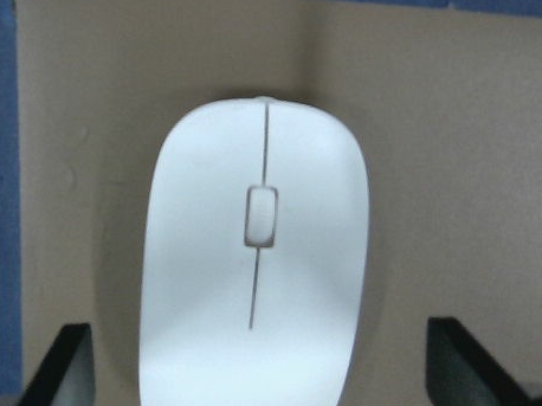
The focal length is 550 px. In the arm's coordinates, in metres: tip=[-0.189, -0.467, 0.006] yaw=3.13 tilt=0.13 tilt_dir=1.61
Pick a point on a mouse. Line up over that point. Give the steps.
Mouse: at (253, 268)
Where the gripper would land: (255, 333)
Gap right in the image ≈ -0.001 m
Gap up in the image ≈ 0.025 m
Image right, in the arm's axes = (cos(yaw), sin(yaw)) = (cos(3.13), sin(3.13)) = (-1.000, 0.012)
Image up, in the arm's axes = (-sin(yaw), cos(yaw)) = (-0.012, -1.000)
Move = gap right × image right + gap up × image up = -0.001 × (-1.000, 0.012) + 0.025 × (-0.012, -1.000) = (0.001, -0.025) m
Target = tip + move = (-0.189, -0.467) + (0.001, -0.025) = (-0.188, -0.492) m
Distance to move = √(0.001² + (-0.025)²) = 0.025 m
Already lined up (within 0.02 m)? 0.025 ≥ 0.02, so no
